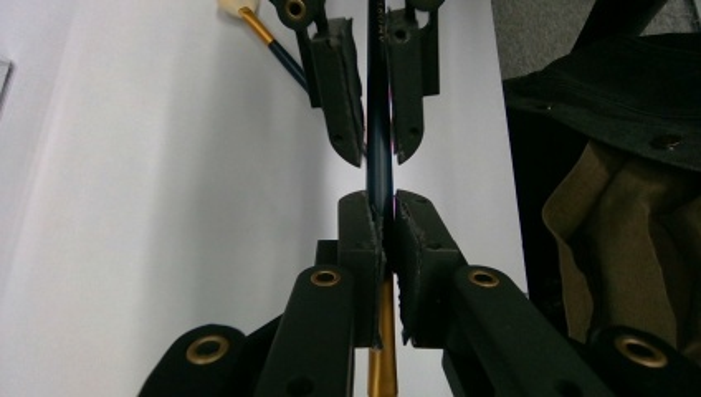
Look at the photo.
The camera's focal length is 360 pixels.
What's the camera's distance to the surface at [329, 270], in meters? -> The depth is 0.072 meters.
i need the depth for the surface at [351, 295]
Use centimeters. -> Maybe 6.6 centimeters.
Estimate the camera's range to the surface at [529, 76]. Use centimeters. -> It's roughly 41.0 centimeters from the lens.
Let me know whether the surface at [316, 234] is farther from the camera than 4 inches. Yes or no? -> Yes.
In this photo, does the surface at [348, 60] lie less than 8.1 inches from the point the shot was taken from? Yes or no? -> Yes.
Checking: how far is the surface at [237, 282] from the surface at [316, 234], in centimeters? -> It's about 5.1 centimeters.
